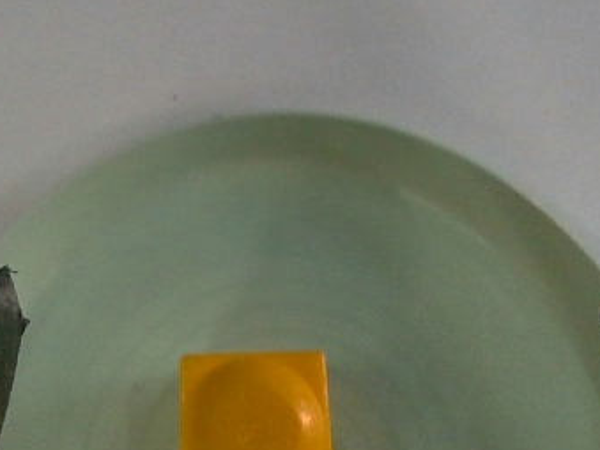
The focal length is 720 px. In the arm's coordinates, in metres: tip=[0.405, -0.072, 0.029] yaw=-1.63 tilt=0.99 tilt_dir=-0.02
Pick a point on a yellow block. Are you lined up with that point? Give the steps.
Yellow block: at (259, 449)
Going straight down, the gripper lands at: (308, 351)
Offset right in the image ~ -0.010 m
Offset up in the image ~ -0.016 m
Image right, in the arm's axes = (cos(yaw), sin(yaw)) = (cos(-1.63), sin(-1.63)) = (-0.059, -0.998)
Image up, in the arm's axes = (-sin(yaw), cos(yaw)) = (0.998, -0.059)
Move = offset right * image right + offset up * image up = -0.010 * (-0.059, -0.998) + (-0.016) * (0.998, -0.059) = (-0.015, 0.011) m
Target = tip + move = (0.405, -0.072) + (-0.015, 0.011) = (0.390, -0.061) m
Length of the move = sqrt((-0.015)**2 + 0.011**2) = 0.019 m
Lined up (within 0.02 m)? 0.019 < 0.02, so yes
